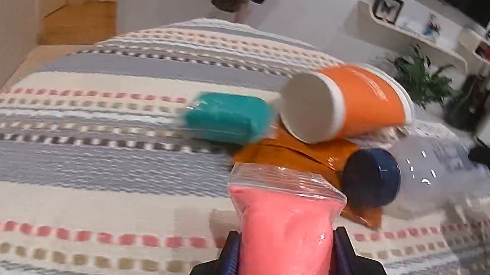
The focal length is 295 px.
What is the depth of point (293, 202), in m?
0.12
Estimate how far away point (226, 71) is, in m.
0.27
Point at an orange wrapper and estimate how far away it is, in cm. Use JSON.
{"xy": [304, 156], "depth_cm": 20.8}
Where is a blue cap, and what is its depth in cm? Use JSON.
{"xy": [372, 177], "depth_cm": 17.9}
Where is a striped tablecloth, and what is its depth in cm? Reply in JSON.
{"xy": [74, 193], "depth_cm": 13.5}
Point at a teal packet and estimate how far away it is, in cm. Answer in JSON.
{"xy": [227, 117], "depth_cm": 18.3}
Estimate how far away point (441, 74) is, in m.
1.95
